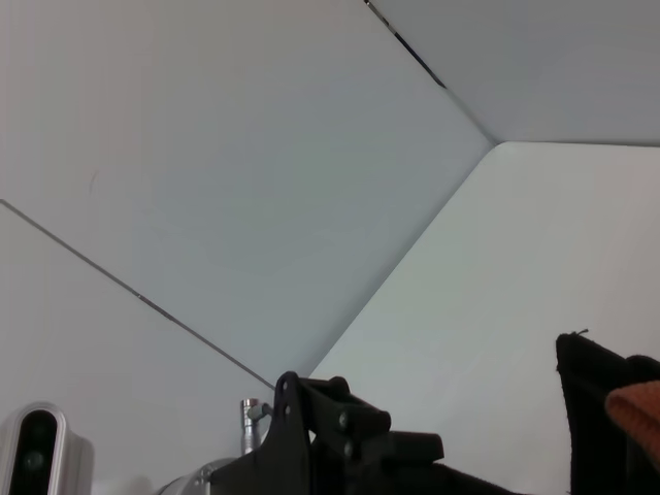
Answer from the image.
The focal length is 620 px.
Q: Which is the closer of the two, the spot at pixel column 146, row 297 or the spot at pixel column 437, row 394? Tell me briefly.
A: That's the spot at pixel column 437, row 394.
Q: Which is the closer of the two, the spot at pixel column 492, row 258 or the spot at pixel column 200, row 424? Tell me briefly.
A: That's the spot at pixel column 492, row 258.
Q: Which is the closer of the two, the spot at pixel column 536, row 84 or the spot at pixel column 494, row 415? Tell me briefly.
A: That's the spot at pixel column 494, row 415.
Q: Where along the depth axis is the spot at pixel column 523, row 394, counting from the camera (cm)? Tell me briefly.
A: It's about 48.3 centimetres away.
Q: Checking: how far is the spot at pixel column 437, row 394 from the spot at pixel column 146, row 297 (cm)? Tell me briefly.
A: About 32.2 centimetres.
Q: Checking: how far is the spot at pixel column 536, row 84 from the spot at pixel column 523, row 394 (cm)? Tell me briefly.
A: I get 29.6 centimetres.
